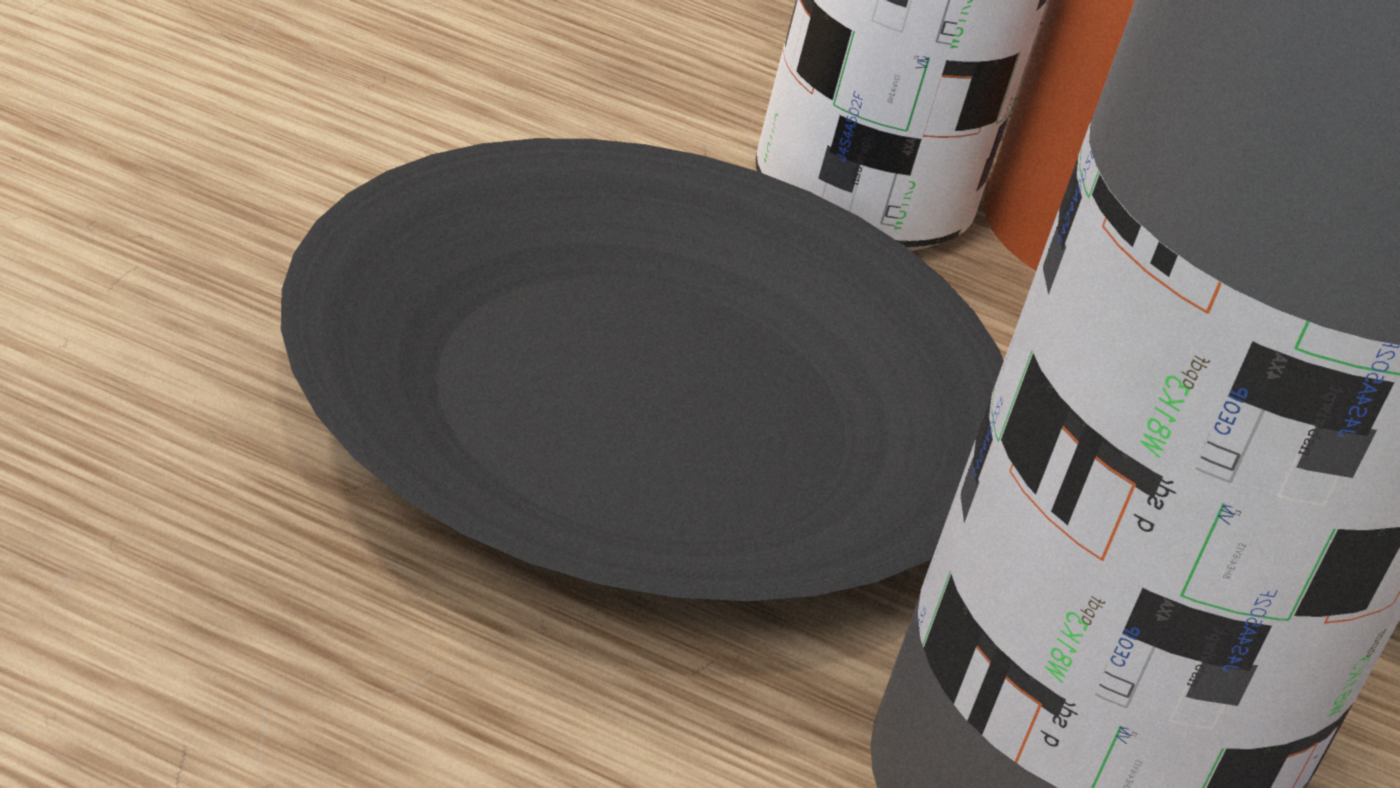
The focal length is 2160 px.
Prompt: Give me the range from the camera to the plate at (641,366).
Response: 55.5 cm

Prompt: So how far away from us is the point at (1005,493) in this picture?
Response: 40.3 cm

Prompt: i need the depth for the point at (985,276)
Response: 63.1 cm

Prompt: what is distance of the point at (989,19) to the camera
Response: 58.0 cm

Prompt: What's the distance from my viewpoint to the point at (1368,621)?
Response: 39.1 cm

Prompt: How far from the plate at (641,366) is the point at (989,19)?
Response: 13.4 cm

Prompt: How far does the point at (969,269) lie from the point of view of this shot?
Response: 63.2 cm

Prompt: Tell me if the point at (900,620) is farther away than the point at (915,265). (Y/N)
Response: N

